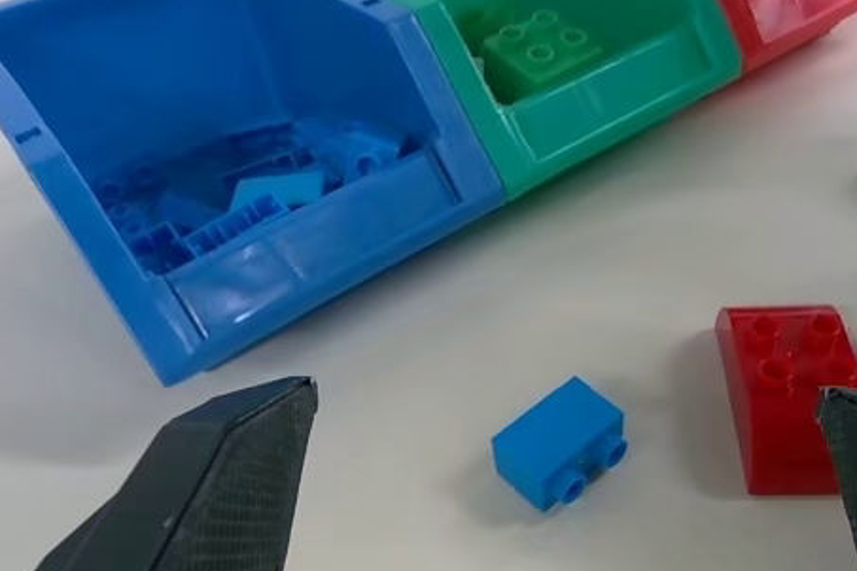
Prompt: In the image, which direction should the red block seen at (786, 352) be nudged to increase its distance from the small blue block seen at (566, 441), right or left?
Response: Right.

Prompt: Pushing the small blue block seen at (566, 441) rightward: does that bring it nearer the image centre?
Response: No.

